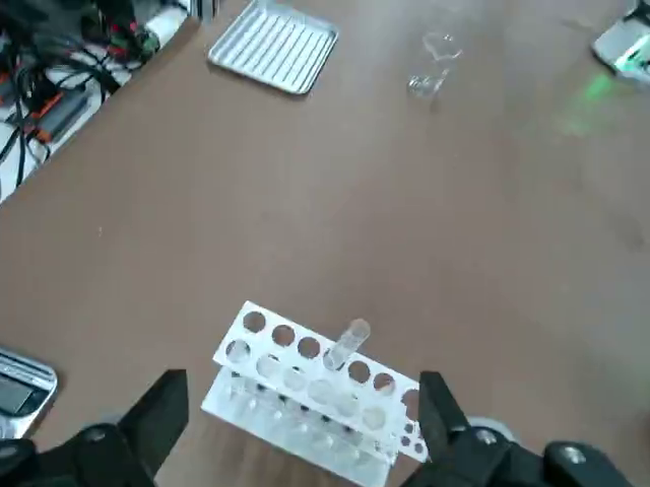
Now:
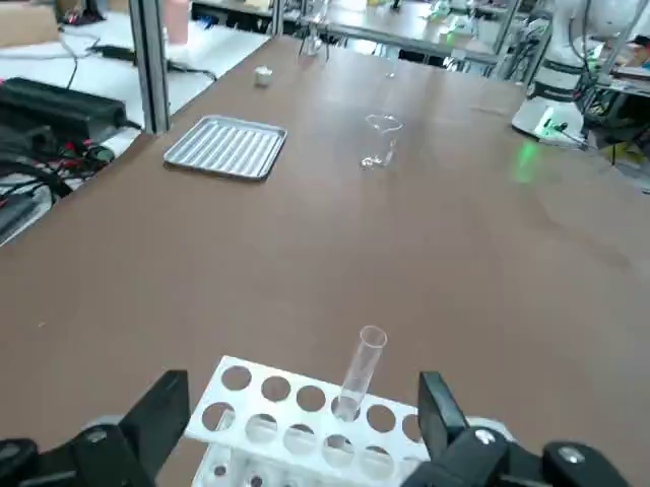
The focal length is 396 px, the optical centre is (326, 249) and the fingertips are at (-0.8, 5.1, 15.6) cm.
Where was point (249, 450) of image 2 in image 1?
[257, 380]
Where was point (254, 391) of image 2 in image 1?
[266, 334]
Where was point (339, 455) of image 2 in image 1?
[320, 393]
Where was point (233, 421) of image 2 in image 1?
[248, 356]
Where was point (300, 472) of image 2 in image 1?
[291, 402]
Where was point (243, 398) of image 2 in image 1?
[257, 339]
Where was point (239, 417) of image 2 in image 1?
[252, 354]
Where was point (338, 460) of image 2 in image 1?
[320, 398]
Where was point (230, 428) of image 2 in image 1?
[245, 361]
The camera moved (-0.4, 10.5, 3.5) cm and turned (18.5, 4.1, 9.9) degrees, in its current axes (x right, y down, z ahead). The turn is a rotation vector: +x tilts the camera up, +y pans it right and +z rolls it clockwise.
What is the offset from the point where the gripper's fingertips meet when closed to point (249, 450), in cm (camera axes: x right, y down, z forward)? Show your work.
Same point in image 1: (257, 380)
Lens distortion: small
With the camera's turn undone = (257, 380) rotated by (-18.5, -4.1, -9.9) degrees = (252, 564)
Parallax in y = 564 - 450 = 114 px
Pixels from centre = 564 - 249 = 315 px
Depth = (focal length * move down - pixels from centre * move ahead) / parallax = (396 * 10.5 - 315 * 3.5) / 114 = (4158 - 1102.5) / 114 = 3055.5 / 114 = 26.8 cm
Right of the camera: about -5.3 cm
Down from the camera: about 13.8 cm
From the fingertips = (right, down, depth) - fingertips = (-5.3, 13.8, 26.8) - (-0.8, 5.1, 15.6) = (-4.5, 8.7, 11.2) cm
If I closed now, would that point be between the fingertips? no
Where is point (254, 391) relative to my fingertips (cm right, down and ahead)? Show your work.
Same point in image 1: (266, 334)
Lens distortion: small
With the camera's turn undone = (266, 334) rotated by (-18.5, -4.1, -9.9) degrees = (256, 499)
Parallax in y = 499 - 391 = 108 px
Pixels from centre = 499 - 249 = 250 px
Depth = (focal length * move down - pixels from centre * move ahead) / parallax = (396 * 10.5 - 250 * 3.5) / 108 = (4158 - 875) / 108 = 3283 / 108 = 30.4 cm
Right of the camera = (x - centre x) * depth / focal length = (254 - 326) * 30.4 / 396 = -5.5 cm
Down from the camera = (y - centre y) * depth / focal length = (391 - 249) * 30.4 / 396 = 10.9 cm
From the fingertips = (right, down, depth) - fingertips = (-5.5, 10.9, 30.4) - (-0.8, 5.1, 15.6) = (-4.7, 5.8, 14.8) cm
If I closed now, would that point be between the fingertips? no
